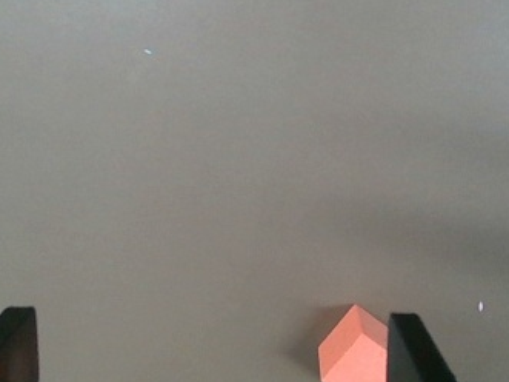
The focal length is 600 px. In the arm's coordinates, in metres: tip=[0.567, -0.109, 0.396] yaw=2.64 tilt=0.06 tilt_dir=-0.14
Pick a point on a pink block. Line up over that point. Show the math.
Pink block: pixel (354, 350)
Where the gripper would land: (266, 136)
Gap right in the image ~ 0.077 m
Gap up in the image ~ -0.185 m
Image right, in the arm's axes = (cos(yaw), sin(yaw)) = (cos(2.64), sin(2.64)) = (-0.877, 0.481)
Image up, in the arm's axes = (-sin(yaw), cos(yaw)) = (-0.481, -0.877)
Move = gap right * image right + gap up * image up = 0.077 * (-0.877, 0.481) + (-0.185) * (-0.481, -0.877) = (0.021, 0.199) m
Goal = tip + move = (0.567, -0.109) + (0.021, 0.199) = (0.588, 0.090) m
Length of the move = sqrt(0.021**2 + 0.199**2) = 0.200 m
Lined up before moving (within 0.02 m)? 0.200 >= 0.02, so no
